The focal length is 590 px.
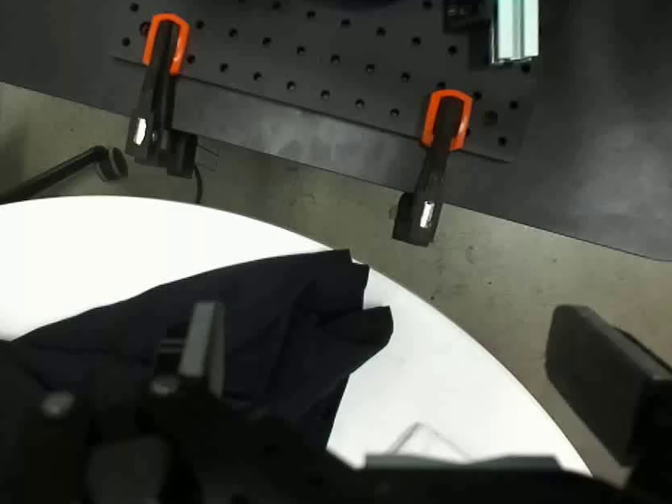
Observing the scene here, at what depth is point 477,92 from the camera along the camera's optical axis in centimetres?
43.3

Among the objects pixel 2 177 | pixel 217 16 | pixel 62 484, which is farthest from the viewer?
pixel 2 177

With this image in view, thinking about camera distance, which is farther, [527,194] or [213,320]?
[527,194]

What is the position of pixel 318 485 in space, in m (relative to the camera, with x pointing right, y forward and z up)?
(-0.003, 0.085, -0.034)

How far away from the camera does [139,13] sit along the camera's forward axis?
44.0 cm

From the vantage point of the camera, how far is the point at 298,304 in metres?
0.452

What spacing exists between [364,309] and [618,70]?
0.243m

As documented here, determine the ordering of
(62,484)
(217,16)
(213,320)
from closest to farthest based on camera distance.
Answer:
(62,484) < (213,320) < (217,16)

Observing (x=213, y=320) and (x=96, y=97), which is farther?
(x=96, y=97)

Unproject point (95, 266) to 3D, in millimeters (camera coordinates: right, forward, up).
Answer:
(-199, 473, -12)

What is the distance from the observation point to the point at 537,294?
1.299 metres

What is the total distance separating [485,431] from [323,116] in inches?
10.82

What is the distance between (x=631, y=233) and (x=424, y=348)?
0.168 meters

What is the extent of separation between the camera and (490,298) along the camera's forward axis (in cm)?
130.3

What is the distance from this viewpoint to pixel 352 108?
17.32 inches

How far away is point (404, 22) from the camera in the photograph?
430 millimetres

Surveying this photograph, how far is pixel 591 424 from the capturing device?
0.482 feet

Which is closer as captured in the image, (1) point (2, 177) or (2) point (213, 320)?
(2) point (213, 320)

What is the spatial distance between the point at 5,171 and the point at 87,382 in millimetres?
1108

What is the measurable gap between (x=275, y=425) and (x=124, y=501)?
0.040 meters

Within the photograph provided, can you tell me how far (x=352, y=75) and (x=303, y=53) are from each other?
0.040 meters

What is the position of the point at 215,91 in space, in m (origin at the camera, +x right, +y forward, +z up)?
(-0.092, 0.448, 0.123)

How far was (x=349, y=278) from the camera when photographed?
17.70 inches
